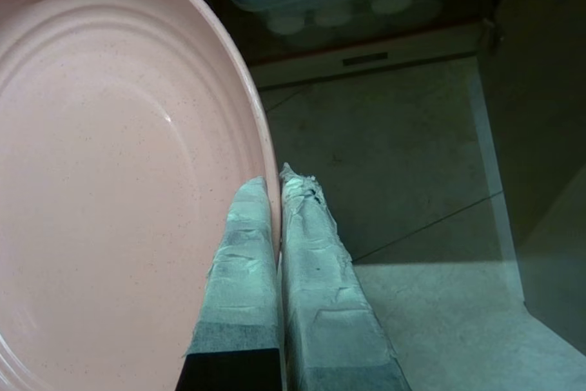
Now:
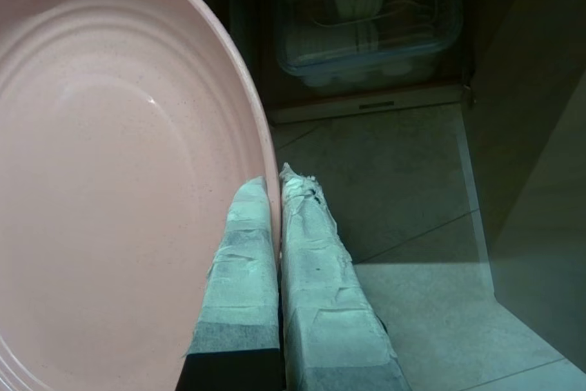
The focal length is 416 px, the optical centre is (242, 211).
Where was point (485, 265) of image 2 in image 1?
[511, 265]
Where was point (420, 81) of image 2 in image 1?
[423, 21]
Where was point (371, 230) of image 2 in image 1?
[363, 222]
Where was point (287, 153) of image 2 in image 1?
hidden
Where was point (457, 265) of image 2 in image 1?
[473, 265]
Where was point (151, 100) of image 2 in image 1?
moved
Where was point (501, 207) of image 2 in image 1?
[543, 184]
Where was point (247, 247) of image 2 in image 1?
moved
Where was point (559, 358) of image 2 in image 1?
out of view
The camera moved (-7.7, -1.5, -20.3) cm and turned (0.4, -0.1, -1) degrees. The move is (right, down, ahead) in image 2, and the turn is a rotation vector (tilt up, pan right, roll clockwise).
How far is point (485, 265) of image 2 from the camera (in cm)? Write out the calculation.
In image 1: (511, 265)
Lens distortion: small
Without the rotation = (511, 265) rotated by (-0.4, 0.1, 1) degrees = (511, 273)
Parallax in x = 511 - 485 = 26 px
Pixels from centre = 511 - 242 = 269 px
Depth = (focal length * move right - pixels from centre * move ahead) / parallax = (416 * (-7.7) - 269 * (-20.3)) / 26 = (-3203.2 - (-5460.7)) / 26 = 2257.5 / 26 = 86.8 cm
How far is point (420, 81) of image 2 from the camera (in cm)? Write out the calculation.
In image 1: (423, 21)
Lens distortion: small
Without the rotation = (423, 21) rotated by (-0.4, 0.1, 1) degrees = (427, 28)
Parallax in y = 28 - 81 = -53 px
Pixels from centre = 28 - 211 = -183 px
Depth = (focal length * move down - pixels from centre * move ahead) / parallax = (416 * (-1.5) - (-183) * (-20.3)) / (-53) = (-624 - 3714.9) / (-53) = -4338.9 / (-53) = 81.9 cm
